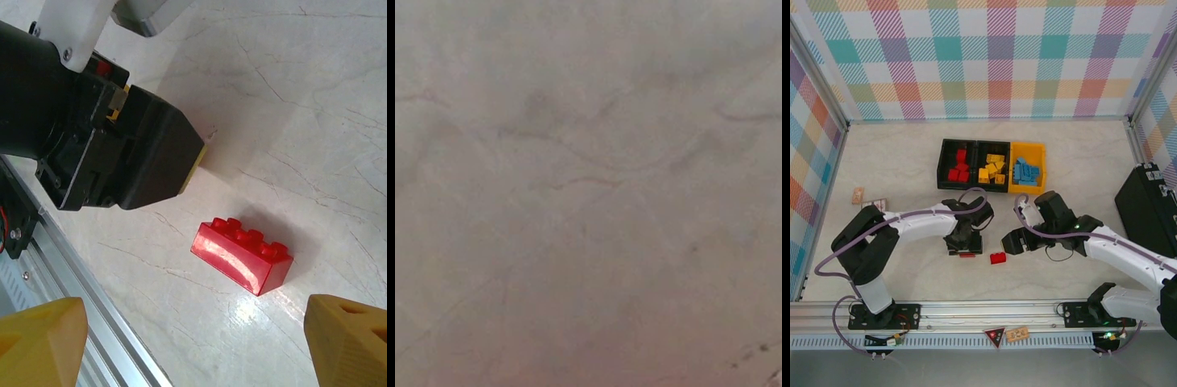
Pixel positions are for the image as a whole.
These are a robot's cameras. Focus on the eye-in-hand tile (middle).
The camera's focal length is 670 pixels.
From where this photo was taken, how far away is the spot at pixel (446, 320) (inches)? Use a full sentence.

Seen from the camera, the spot at pixel (446, 320) lies at a depth of 3.1in.

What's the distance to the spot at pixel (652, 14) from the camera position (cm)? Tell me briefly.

The depth of the spot at pixel (652, 14) is 7.0cm.

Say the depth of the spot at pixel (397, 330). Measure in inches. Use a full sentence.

The camera is separated from the spot at pixel (397, 330) by 3.1in.

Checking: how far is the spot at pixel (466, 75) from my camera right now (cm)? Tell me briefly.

The depth of the spot at pixel (466, 75) is 7.1cm.

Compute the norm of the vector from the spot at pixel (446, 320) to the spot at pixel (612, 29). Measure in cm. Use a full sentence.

Taking depth into account, the spot at pixel (446, 320) and the spot at pixel (612, 29) are 3.9cm apart.

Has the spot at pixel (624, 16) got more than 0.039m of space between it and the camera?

Yes.

